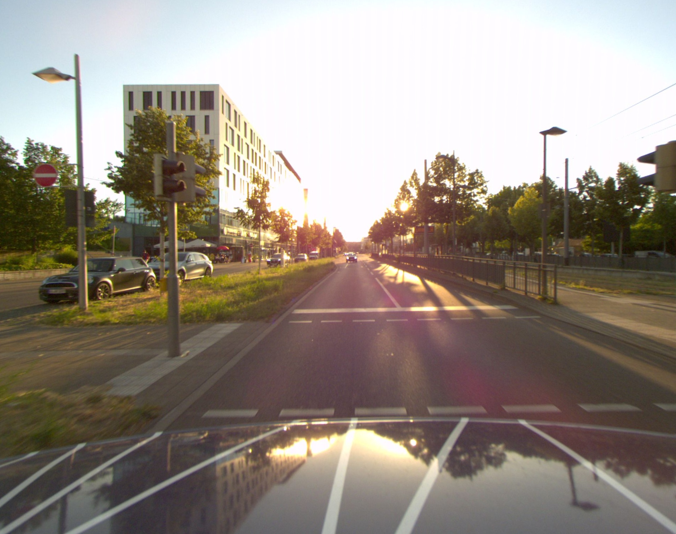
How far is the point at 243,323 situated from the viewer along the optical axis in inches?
303

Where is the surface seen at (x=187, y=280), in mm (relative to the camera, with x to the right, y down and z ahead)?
(-6638, 565, 15090)

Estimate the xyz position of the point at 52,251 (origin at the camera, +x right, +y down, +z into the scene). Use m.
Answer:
(-17.92, -1.06, 21.66)

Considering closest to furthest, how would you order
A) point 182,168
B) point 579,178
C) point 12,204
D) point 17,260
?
point 182,168
point 12,204
point 17,260
point 579,178

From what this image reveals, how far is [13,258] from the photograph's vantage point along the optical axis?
20.7 metres

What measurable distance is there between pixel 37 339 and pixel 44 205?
16.6 metres

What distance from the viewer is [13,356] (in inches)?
233

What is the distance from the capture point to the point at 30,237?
1876cm

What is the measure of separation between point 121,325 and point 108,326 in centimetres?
24

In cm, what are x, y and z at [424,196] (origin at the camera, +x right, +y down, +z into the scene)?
(557, -445, 2016)

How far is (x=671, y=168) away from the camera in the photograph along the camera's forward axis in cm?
474

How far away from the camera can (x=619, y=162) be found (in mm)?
19424

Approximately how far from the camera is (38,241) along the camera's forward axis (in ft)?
76.0

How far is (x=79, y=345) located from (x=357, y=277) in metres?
15.4

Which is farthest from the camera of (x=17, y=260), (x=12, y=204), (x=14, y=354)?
(x=17, y=260)

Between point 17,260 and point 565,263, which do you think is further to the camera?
point 565,263

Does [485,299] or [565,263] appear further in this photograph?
[565,263]

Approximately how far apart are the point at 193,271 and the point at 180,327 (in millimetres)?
9592

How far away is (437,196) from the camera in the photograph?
20.2m

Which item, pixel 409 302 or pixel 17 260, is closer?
pixel 409 302

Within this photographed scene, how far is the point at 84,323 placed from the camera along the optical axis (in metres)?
7.93

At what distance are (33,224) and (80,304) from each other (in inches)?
513

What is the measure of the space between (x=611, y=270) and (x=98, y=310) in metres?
25.3
